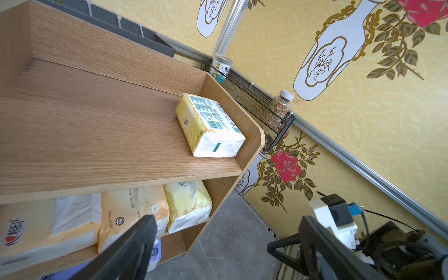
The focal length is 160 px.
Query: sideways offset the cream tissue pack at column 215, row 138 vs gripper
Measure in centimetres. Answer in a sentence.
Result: The lateral offset of the cream tissue pack at column 215, row 138 from the gripper fingertips is 1.5 centimetres to the left.
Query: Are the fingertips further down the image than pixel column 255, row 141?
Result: Yes.
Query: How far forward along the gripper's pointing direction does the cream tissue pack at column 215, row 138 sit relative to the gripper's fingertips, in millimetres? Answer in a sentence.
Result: The cream tissue pack at column 215, row 138 lies ahead of the gripper tips, along the gripper axis, by 156 millimetres.
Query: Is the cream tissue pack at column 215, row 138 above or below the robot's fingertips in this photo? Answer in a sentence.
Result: In the photo, the cream tissue pack at column 215, row 138 is above the robot's fingertips.
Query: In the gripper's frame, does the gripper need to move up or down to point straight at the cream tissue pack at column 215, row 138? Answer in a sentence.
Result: In gripper coordinates, pointing straight at the cream tissue pack at column 215, row 138 requires the gripper to move down.
